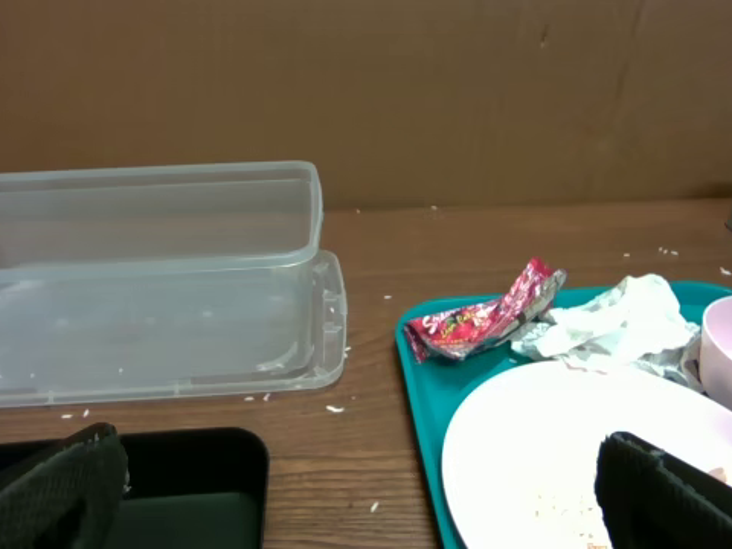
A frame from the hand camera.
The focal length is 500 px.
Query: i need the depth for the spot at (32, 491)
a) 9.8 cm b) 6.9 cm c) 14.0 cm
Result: b
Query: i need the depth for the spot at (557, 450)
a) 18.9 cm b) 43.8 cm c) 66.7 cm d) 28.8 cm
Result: d
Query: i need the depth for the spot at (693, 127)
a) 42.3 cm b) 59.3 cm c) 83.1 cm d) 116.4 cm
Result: b
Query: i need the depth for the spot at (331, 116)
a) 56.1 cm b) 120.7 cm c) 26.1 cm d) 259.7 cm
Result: a
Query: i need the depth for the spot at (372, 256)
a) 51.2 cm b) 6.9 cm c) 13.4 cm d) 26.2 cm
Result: a
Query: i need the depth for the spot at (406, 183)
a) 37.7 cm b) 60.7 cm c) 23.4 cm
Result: b
